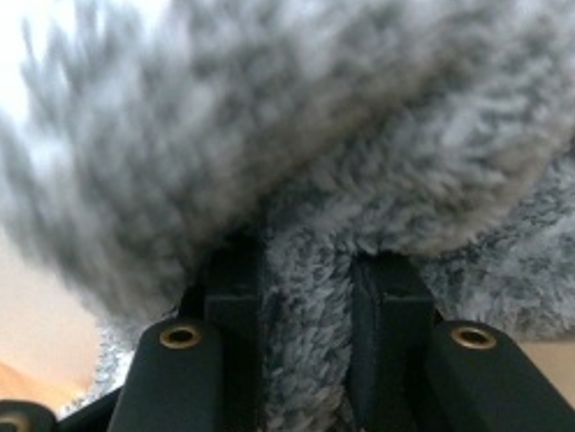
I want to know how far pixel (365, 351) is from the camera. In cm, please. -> 8 centimetres.
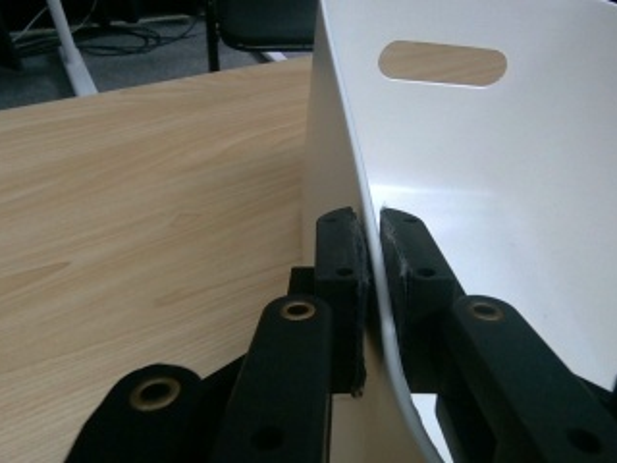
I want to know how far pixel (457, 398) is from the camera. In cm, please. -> 7 centimetres.
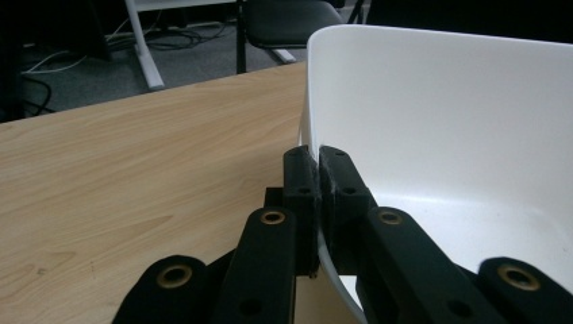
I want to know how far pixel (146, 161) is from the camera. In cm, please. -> 29 centimetres.
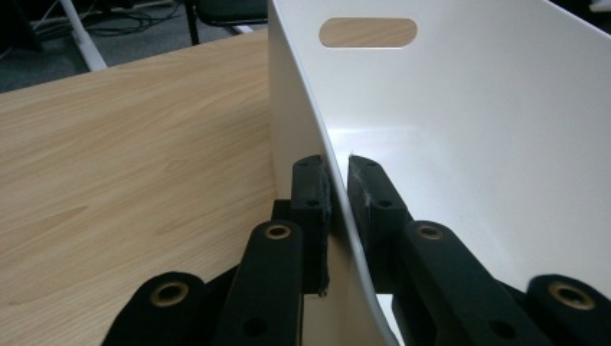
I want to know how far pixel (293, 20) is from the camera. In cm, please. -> 25 centimetres.
